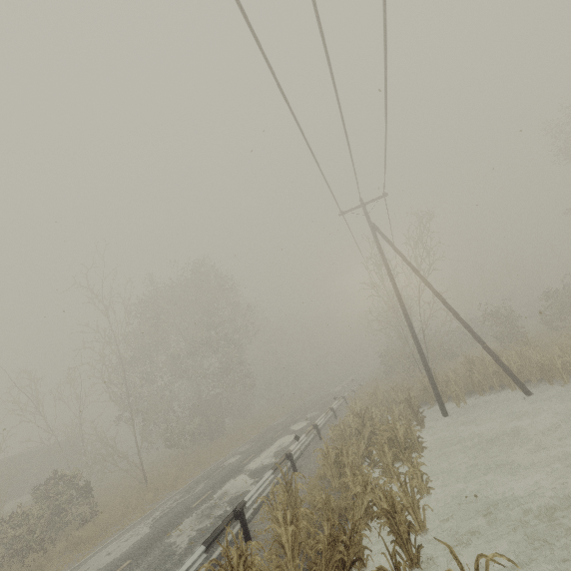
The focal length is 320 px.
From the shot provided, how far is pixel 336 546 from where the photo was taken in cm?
690

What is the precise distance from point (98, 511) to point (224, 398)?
21.0m

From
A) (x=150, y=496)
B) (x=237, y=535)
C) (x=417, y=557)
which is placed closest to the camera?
(x=417, y=557)

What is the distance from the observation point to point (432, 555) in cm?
761

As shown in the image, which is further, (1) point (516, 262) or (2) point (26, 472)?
(1) point (516, 262)

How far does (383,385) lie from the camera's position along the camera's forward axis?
29.7 meters

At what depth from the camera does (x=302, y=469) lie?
15.0 m

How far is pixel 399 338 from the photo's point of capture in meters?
23.5

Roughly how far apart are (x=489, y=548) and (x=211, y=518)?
9.18 meters

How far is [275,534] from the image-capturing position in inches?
334

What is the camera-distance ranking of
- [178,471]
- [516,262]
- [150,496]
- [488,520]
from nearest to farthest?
[488,520]
[150,496]
[178,471]
[516,262]

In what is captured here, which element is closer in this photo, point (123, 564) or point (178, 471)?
point (123, 564)

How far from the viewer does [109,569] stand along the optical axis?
10.5 metres

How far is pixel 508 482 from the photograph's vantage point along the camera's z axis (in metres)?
9.42

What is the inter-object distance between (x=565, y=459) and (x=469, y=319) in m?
31.9

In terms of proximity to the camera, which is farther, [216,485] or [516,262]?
[516,262]

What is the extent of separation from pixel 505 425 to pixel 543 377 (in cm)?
446

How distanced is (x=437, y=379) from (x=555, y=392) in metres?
5.48
